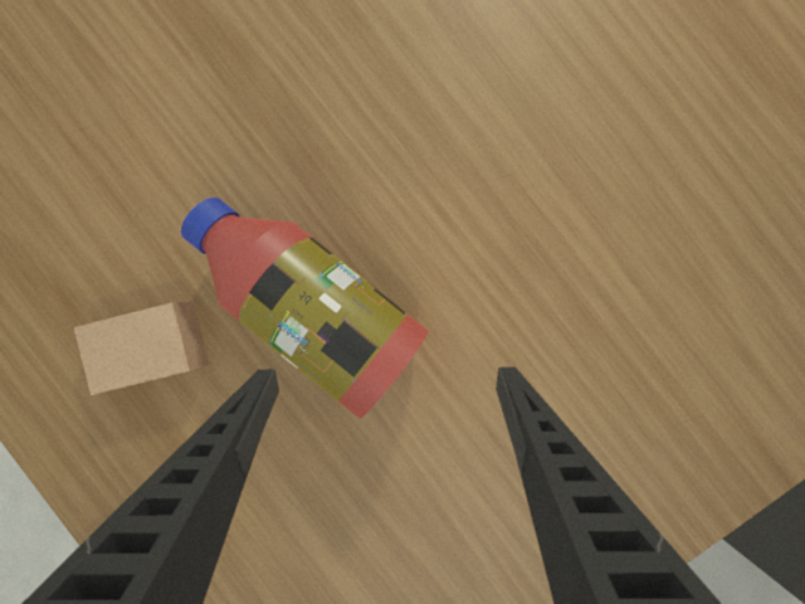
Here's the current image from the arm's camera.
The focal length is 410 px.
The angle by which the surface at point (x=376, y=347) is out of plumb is 72 degrees.
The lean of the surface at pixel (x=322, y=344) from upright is 80 degrees.
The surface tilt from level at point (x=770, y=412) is 0 degrees.
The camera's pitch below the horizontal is 88 degrees.
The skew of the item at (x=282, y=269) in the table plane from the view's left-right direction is 39 degrees.
